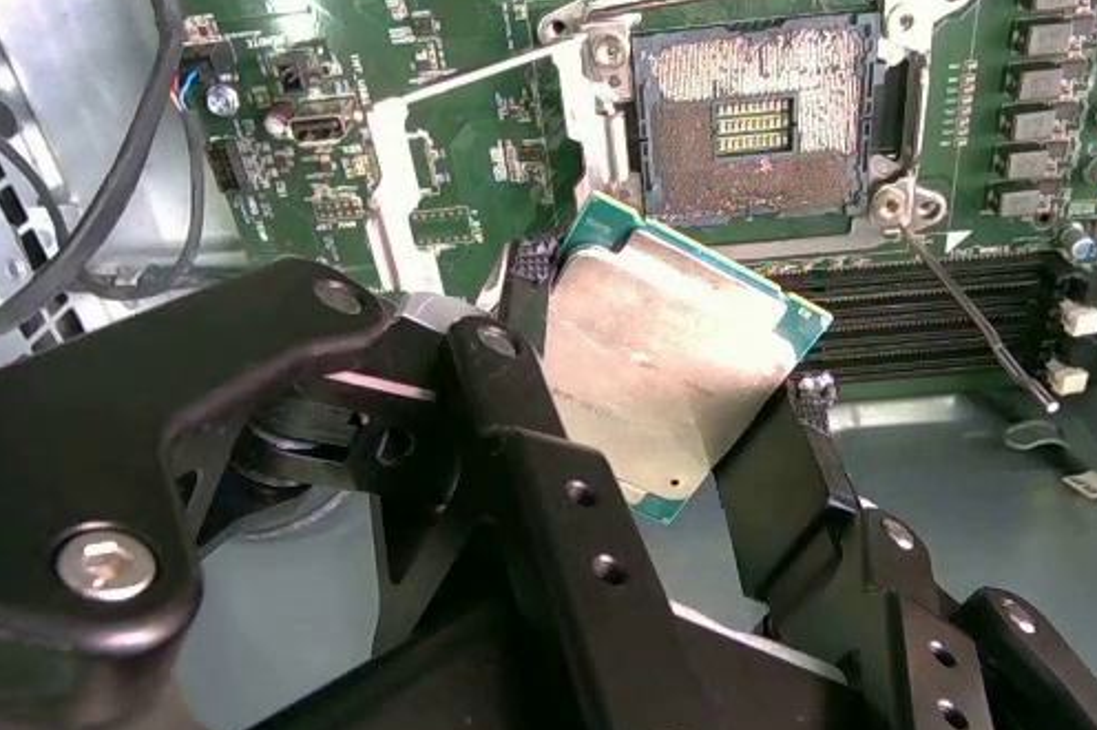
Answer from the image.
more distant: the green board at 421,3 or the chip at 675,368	green board
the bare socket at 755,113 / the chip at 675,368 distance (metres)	0.101
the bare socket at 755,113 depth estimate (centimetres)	21.9
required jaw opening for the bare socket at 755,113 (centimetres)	5.6
